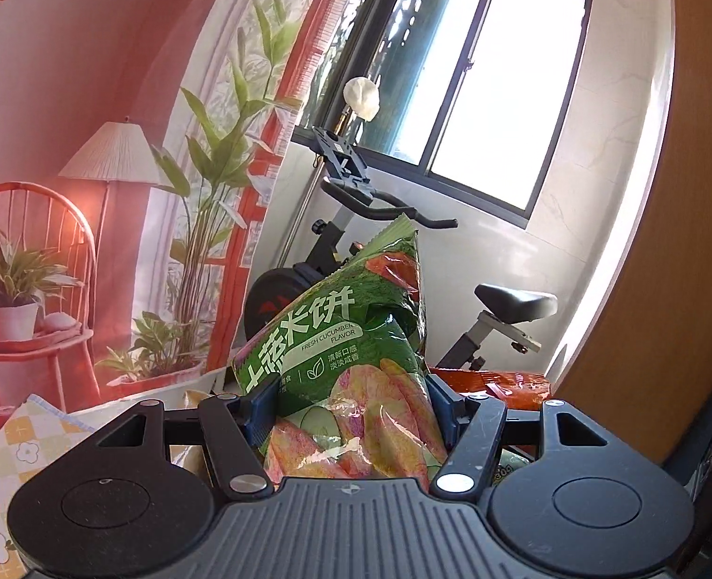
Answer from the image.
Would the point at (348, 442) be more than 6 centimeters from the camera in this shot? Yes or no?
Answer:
yes
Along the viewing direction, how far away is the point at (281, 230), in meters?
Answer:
About 1.531 meters.
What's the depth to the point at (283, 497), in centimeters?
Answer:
Approximately 5.5 centimeters.
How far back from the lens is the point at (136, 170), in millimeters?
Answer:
The camera is 595 millimeters from the point at (136, 170).
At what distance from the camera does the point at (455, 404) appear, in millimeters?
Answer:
Depth: 107 millimeters.
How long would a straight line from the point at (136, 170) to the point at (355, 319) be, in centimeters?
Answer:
69.6 centimeters
